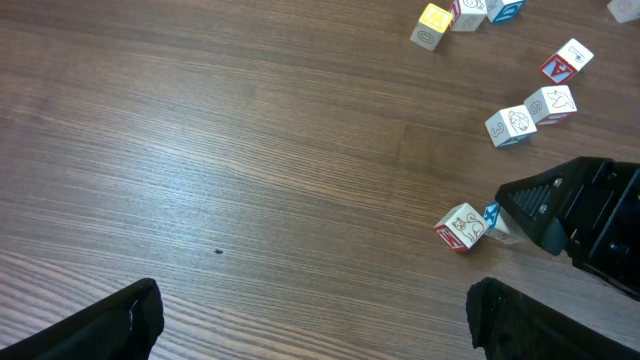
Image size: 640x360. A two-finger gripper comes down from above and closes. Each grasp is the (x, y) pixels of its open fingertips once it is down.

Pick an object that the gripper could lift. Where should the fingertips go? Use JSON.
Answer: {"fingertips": [[480, 107], [531, 152]]}

